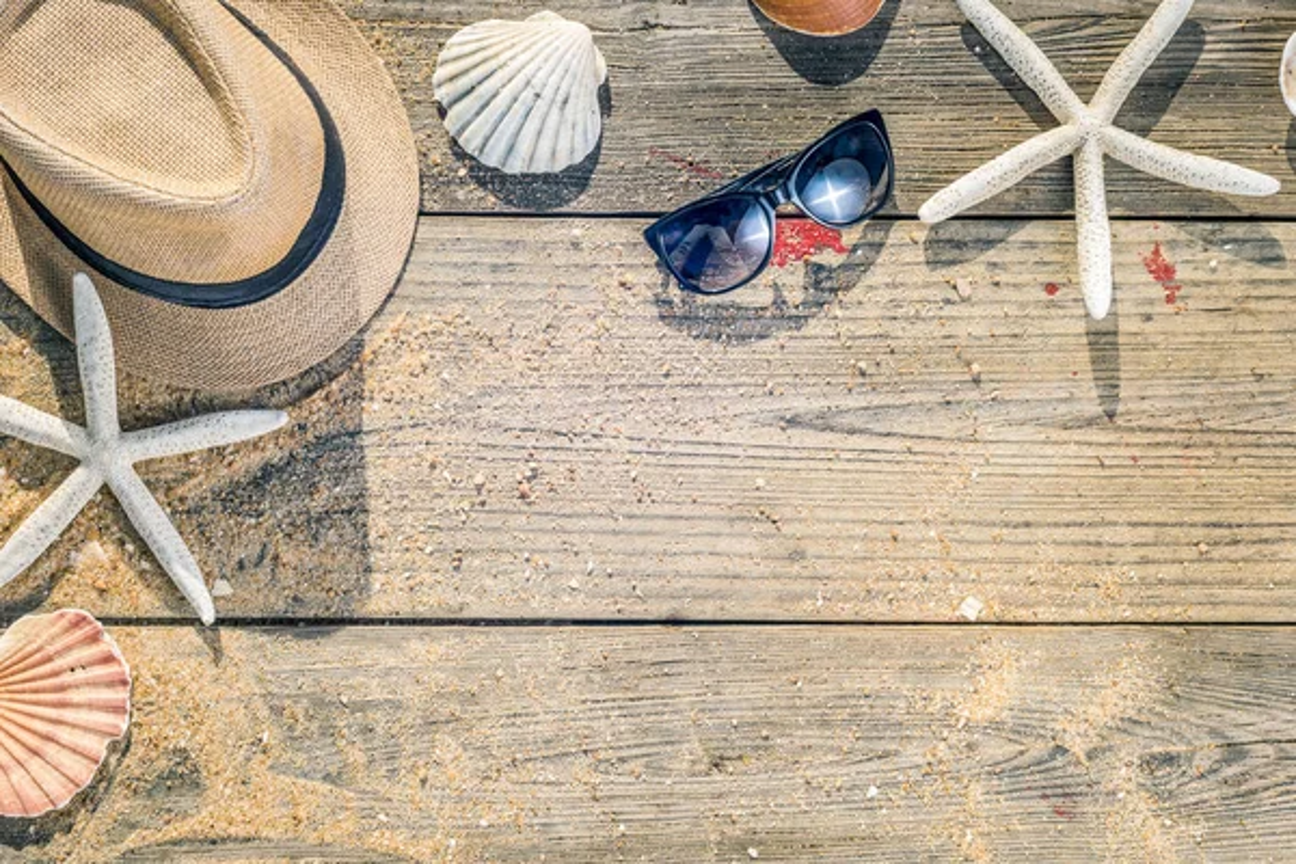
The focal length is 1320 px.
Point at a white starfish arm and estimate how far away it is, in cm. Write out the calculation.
Pixel: (1186, 165)
Edges: (1102, 141), (1277, 191)
Size in the image = √((1277 - 1102)² + (191 - 141)²) = 182 px
Physical size ≈ 10.1 cm
Distance = focal length × physical size / size in the image = 1320 × 10.1 / 182 = 73.3 cm
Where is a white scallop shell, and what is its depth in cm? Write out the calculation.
Pixel: (523, 93)
Edges: (437, 72), (599, 111)
Size in the image = √((599 - 437)² + (111 - 72)²) = 167 px
Physical size ≈ 8.9 cm
Distance = focal length × physical size / size in the image = 1320 × 8.9 / 167 = 70.3 cm
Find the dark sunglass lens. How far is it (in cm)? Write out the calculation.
Pixel: (718, 243)
Edges: (668, 260), (772, 225)
Size in the image = √((772 - 668)² + (260 - 225)²) = 110 px
Physical size ≈ 6.1 cm
Distance = focal length × physical size / size in the image = 1320 × 6.1 / 110 = 73.2 cm
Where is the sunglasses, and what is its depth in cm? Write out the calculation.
Pixel: (754, 199)
Edges: (666, 266), (891, 147)
Size in the image = √((891 - 666)² + (266 - 147)²) = 255 px
Physical size ≈ 14.2 cm
Distance = focal length × physical size / size in the image = 1320 × 14.2 / 255 = 73.5 cm
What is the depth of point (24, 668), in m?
0.716
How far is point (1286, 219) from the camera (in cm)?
77.4
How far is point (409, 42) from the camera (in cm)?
73.7
